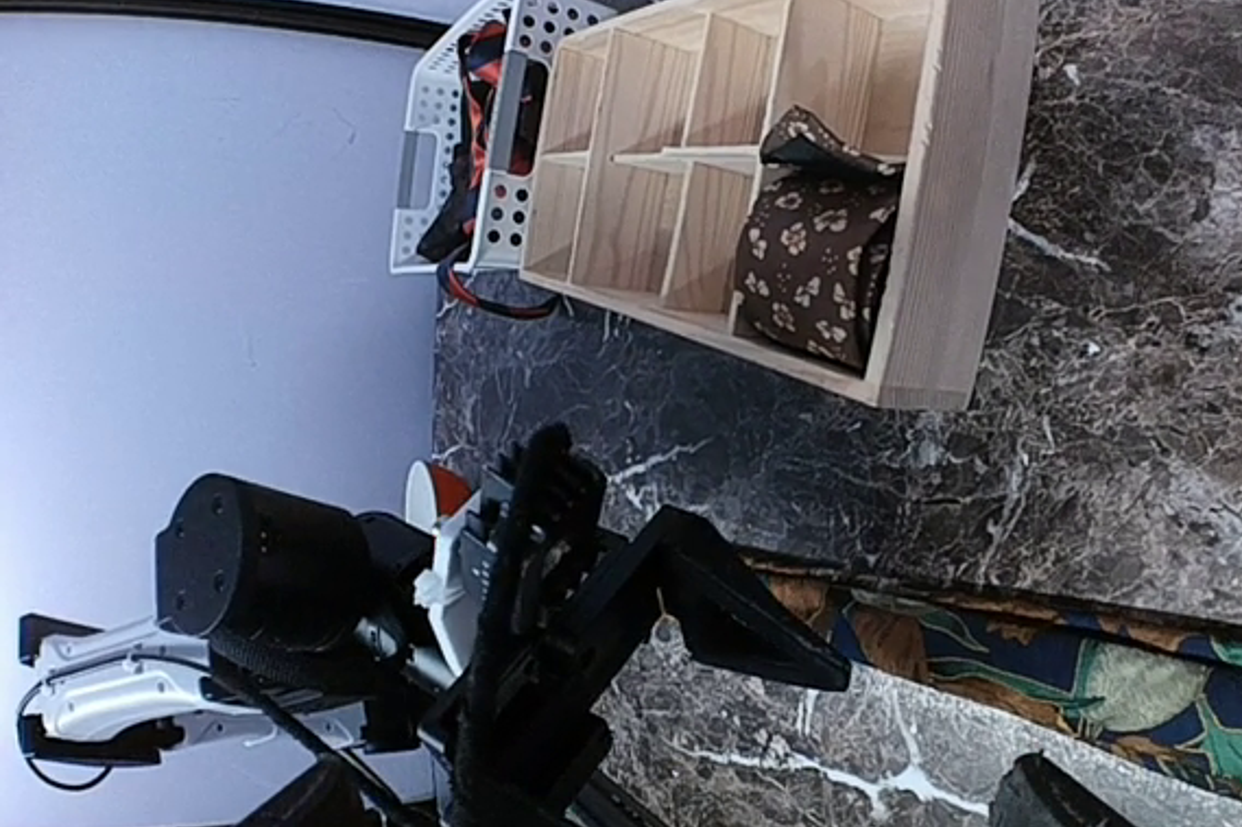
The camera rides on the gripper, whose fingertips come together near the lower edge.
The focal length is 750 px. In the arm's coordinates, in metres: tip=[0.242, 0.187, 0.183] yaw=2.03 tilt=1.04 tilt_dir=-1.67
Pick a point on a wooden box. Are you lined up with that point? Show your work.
Wooden box: pixel (961, 169)
Spot straight below the gripper: (1155, 609)
Error right in the image ~ -0.047 m
Error up in the image ~ 0.139 m
Image right, in the arm's axes = (cos(yaw), sin(yaw)) = (cos(2.03), sin(2.03)) = (-0.443, 0.896)
Image up, in the arm's axes = (-sin(yaw), cos(yaw)) = (-0.896, -0.443)
Move = error right * image right + error up * image up = -0.047 * (-0.443, 0.896) + 0.139 * (-0.896, -0.443) = (-0.104, -0.104) m
New position = tip + move = (0.242, 0.187) + (-0.104, -0.104) = (0.138, 0.083) m
Length of the move = sqrt((-0.104)**2 + (-0.104)**2) = 0.147 m
Lined up (within 0.02 m)? 0.147 >= 0.02, so no
